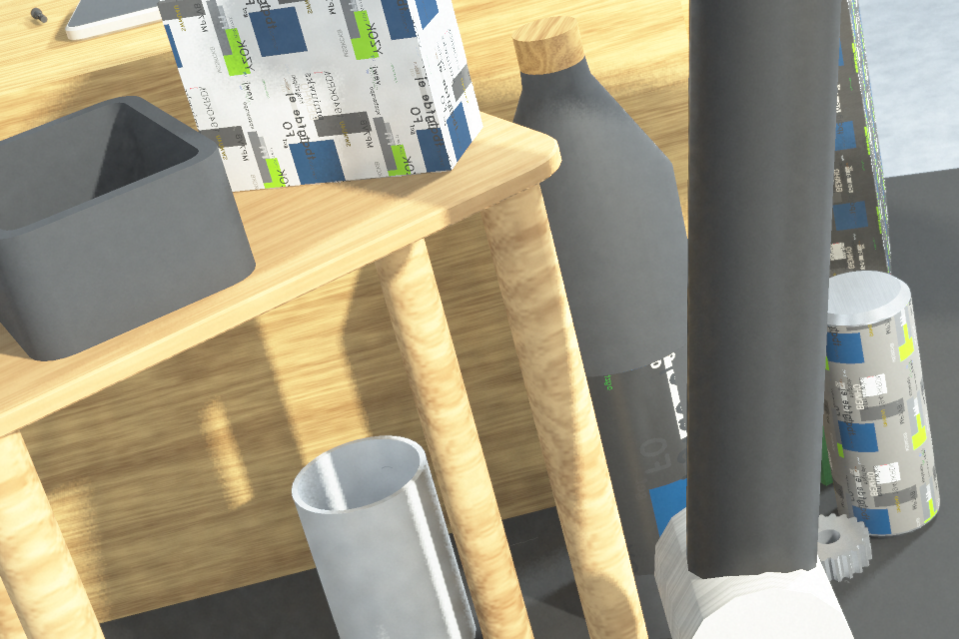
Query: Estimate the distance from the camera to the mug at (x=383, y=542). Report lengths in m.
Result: 0.871 m
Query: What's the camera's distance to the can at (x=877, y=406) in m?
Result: 0.884 m
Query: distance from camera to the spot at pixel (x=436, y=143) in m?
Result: 0.682 m
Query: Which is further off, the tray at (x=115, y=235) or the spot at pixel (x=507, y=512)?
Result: the spot at pixel (x=507, y=512)
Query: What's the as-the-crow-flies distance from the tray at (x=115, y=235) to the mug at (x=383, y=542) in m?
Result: 0.304 m
